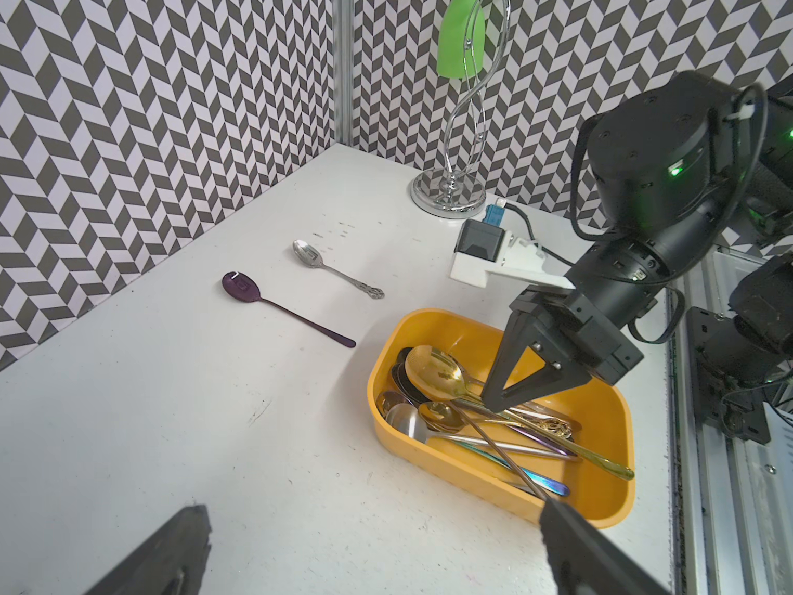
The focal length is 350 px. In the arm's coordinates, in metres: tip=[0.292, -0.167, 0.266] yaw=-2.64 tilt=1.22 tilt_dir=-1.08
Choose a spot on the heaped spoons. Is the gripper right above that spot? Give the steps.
Heaped spoons: at (438, 414)
Going straight down, the gripper lands: below the image
Offset right in the image ≈ 0.100 m
Offset up in the image ≈ 0.151 m
Image right, in the arm's axes = (cos(yaw), sin(yaw)) = (cos(-2.64), sin(-2.64)) = (-0.877, -0.481)
Image up, in the arm's axes = (-sin(yaw), cos(yaw)) = (0.481, -0.877)
Move = offset right * image right + offset up * image up = 0.100 * (-0.877, -0.481) + 0.151 * (0.481, -0.877) = (-0.015, -0.181) m
Goal = tip + move = (0.292, -0.167) + (-0.015, -0.181) = (0.277, -0.348) m
Distance to move = sqrt((-0.015)^2 + (-0.181)^2) = 0.182 m
Lined up (within 0.02 m)? 0.182 >= 0.02, so no
